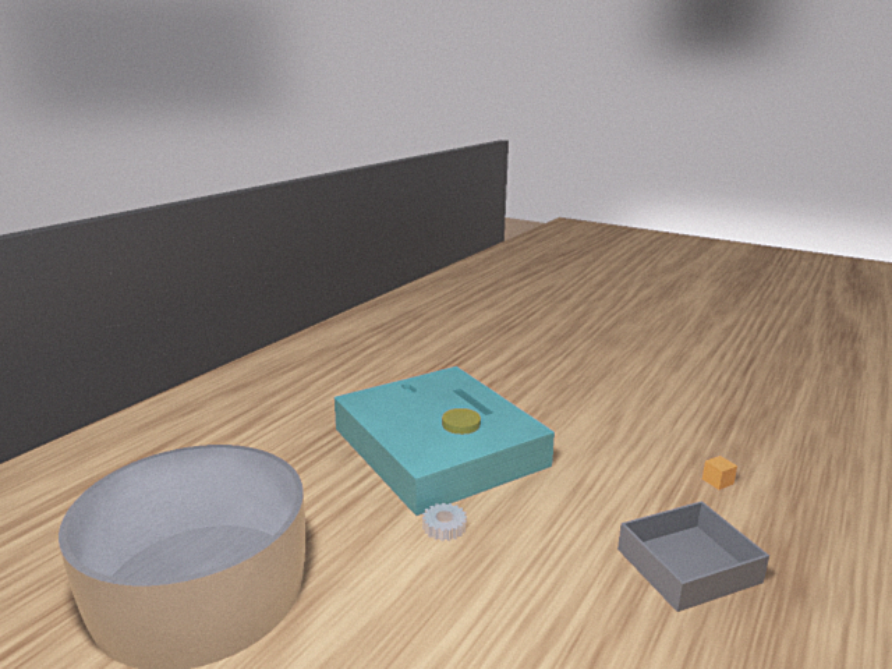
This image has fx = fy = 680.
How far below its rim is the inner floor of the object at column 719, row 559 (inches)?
0.9 in
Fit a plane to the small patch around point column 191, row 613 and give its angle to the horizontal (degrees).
88 degrees
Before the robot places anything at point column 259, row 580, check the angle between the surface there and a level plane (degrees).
88 degrees
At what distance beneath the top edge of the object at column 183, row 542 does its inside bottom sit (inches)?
2.6 in
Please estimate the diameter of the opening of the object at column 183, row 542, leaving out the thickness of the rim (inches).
5.4 in
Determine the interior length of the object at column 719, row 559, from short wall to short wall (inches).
2.7 in
